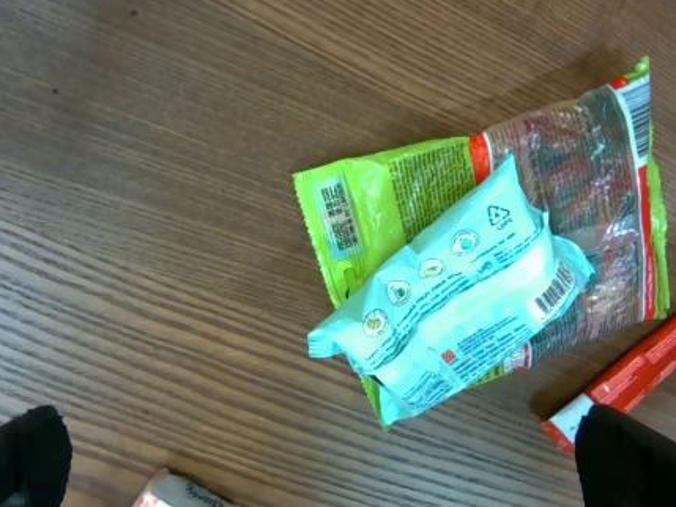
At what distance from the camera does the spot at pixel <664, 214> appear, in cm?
About 27.8 cm
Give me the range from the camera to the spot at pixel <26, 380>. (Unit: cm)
About 24.0 cm
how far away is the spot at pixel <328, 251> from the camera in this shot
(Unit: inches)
About 9.5 in
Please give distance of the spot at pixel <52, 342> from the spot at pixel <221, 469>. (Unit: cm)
About 11.0 cm
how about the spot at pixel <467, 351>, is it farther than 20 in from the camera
No
